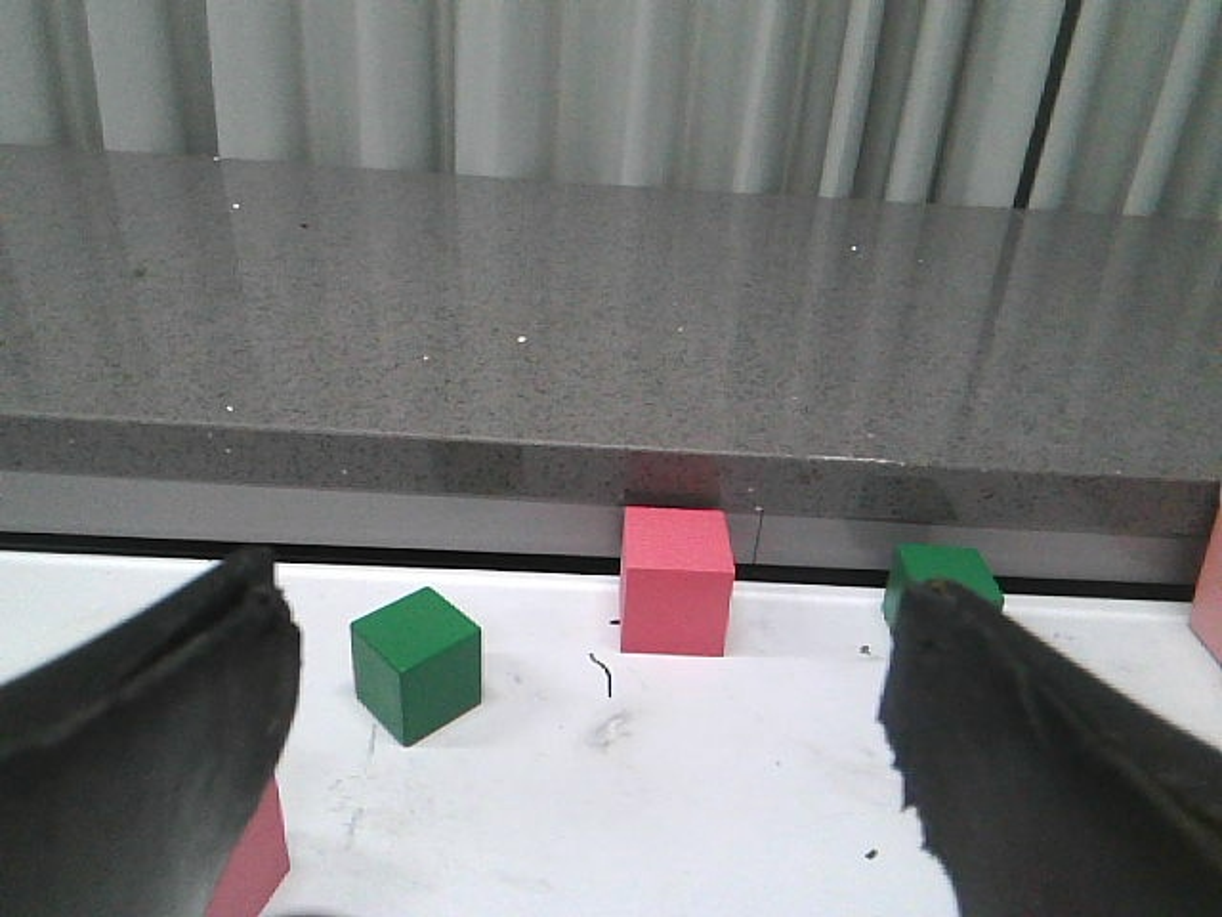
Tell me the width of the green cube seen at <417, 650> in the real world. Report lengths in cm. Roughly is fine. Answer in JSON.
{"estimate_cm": 7}
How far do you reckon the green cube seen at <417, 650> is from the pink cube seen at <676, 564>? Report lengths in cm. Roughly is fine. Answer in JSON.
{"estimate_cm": 14}
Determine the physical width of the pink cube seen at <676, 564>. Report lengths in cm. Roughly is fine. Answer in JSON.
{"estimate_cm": 6}
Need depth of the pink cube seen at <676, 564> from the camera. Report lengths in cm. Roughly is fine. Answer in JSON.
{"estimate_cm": 51}
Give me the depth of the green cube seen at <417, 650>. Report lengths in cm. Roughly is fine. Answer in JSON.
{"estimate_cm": 45}
